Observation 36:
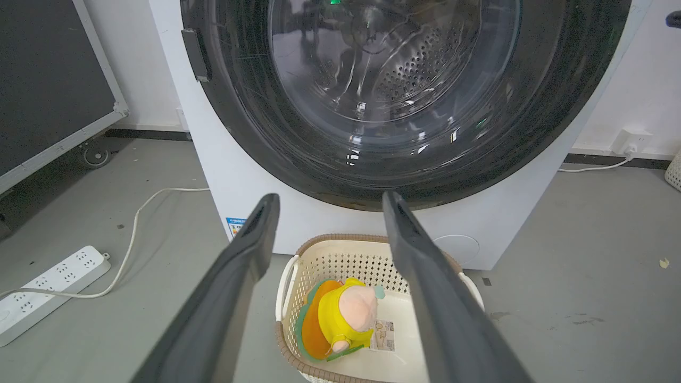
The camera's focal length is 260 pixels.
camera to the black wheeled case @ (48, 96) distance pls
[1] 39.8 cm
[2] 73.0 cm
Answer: [2] 73.0 cm
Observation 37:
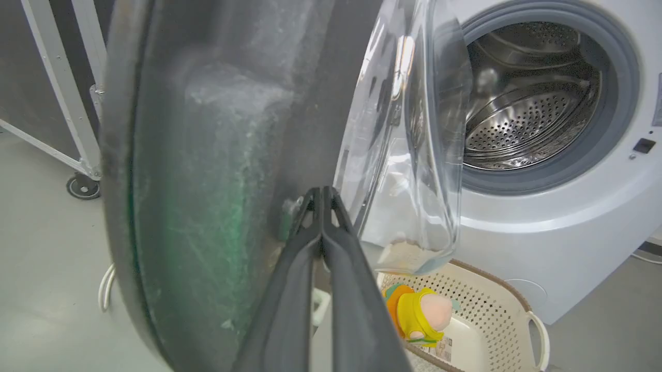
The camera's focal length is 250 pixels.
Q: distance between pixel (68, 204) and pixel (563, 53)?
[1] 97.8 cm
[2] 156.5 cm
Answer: [2] 156.5 cm
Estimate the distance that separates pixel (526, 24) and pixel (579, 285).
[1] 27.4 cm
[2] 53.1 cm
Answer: [2] 53.1 cm
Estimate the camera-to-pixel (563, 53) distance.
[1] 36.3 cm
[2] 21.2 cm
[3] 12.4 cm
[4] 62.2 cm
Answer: [4] 62.2 cm
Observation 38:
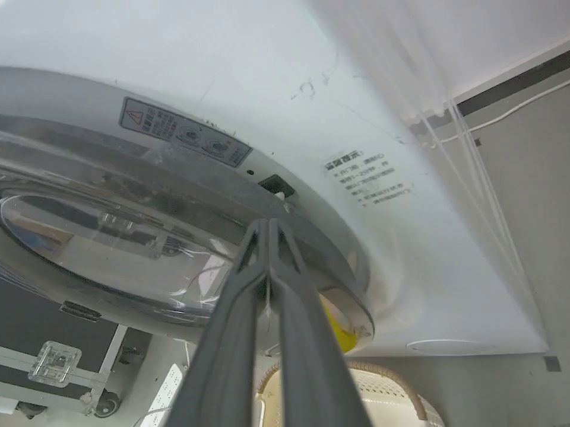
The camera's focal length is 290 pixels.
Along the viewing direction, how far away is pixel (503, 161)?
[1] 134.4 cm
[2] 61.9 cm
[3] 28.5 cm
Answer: [2] 61.9 cm
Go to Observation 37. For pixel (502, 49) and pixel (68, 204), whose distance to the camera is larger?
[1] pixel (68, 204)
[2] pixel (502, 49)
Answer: [1] pixel (68, 204)
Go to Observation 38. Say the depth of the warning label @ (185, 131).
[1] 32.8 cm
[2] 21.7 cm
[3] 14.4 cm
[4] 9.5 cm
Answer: [3] 14.4 cm
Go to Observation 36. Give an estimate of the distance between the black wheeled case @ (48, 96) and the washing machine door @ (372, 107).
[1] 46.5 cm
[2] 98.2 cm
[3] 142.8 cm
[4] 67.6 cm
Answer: [2] 98.2 cm
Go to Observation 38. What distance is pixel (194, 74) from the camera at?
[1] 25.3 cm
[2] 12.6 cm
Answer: [2] 12.6 cm
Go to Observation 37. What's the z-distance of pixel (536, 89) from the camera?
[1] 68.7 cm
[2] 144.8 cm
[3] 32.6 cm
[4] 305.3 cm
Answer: [1] 68.7 cm
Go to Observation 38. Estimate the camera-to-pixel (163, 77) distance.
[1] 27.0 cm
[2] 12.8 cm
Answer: [2] 12.8 cm
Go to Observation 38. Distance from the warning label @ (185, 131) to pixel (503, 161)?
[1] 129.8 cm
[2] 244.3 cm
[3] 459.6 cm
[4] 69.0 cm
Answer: [4] 69.0 cm
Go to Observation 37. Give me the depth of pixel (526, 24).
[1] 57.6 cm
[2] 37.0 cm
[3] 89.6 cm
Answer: [2] 37.0 cm
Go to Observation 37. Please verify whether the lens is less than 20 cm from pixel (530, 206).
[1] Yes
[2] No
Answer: [2] No
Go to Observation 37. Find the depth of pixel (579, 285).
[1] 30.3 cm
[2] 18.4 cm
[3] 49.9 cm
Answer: [3] 49.9 cm
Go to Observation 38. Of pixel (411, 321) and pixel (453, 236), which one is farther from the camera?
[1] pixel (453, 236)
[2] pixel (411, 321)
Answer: [2] pixel (411, 321)
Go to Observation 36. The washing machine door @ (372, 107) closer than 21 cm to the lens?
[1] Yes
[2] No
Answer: [2] No
